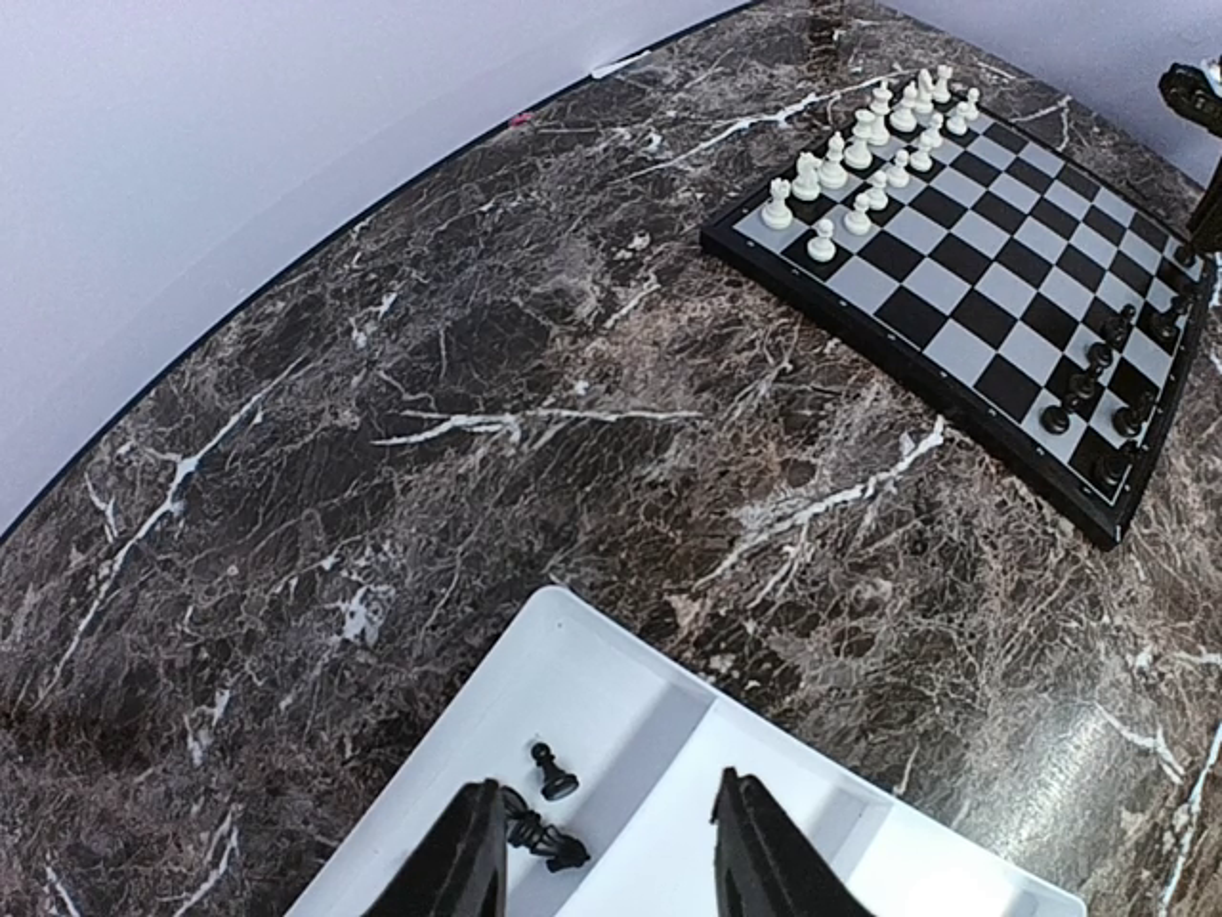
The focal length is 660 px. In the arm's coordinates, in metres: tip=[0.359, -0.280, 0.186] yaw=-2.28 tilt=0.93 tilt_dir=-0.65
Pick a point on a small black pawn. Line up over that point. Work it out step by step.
Small black pawn: at (562, 784)
Spot straight below the gripper: (645, 798)
Offset right in the picture ≈ -0.032 m
Offset up in the picture ≈ 0.007 m
Picture right, in the arm's axes = (cos(yaw), sin(yaw)) = (cos(-2.28), sin(-2.28)) = (-0.651, -0.759)
Picture up, in the arm's axes = (-sin(yaw), cos(yaw)) = (0.759, -0.651)
Move = offset right * picture right + offset up * picture up = -0.032 * (-0.651, -0.759) + 0.007 * (0.759, -0.651) = (0.026, 0.020) m
Target = tip + move = (0.359, -0.280) + (0.026, 0.020) = (0.385, -0.260) m
Distance to move = sqrt(0.026^2 + 0.020^2) = 0.033 m
Lined up before the move (within 0.02 m)? 0.033 >= 0.02, so no
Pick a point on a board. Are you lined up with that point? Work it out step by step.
Board: at (982, 285)
Spot straight below the gripper: (645, 798)
Offset right in the picture ≈ 0.205 m
Offset up in the picture ≈ 0.242 m
Picture right, in the arm's axes = (cos(yaw), sin(yaw)) = (cos(-2.28), sin(-2.28)) = (-0.651, -0.759)
Picture up, in the arm's axes = (-sin(yaw), cos(yaw)) = (0.759, -0.651)
Move = offset right * picture right + offset up * picture up = 0.205 * (-0.651, -0.759) + 0.242 * (0.759, -0.651) = (0.050, -0.313) m
Target = tip + move = (0.359, -0.280) + (0.050, -0.313) = (0.409, -0.593) m
Distance to move = sqrt(0.050^2 + (-0.313)^2) = 0.317 m
Lined up (within 0.02 m)? 0.317 >= 0.02, so no
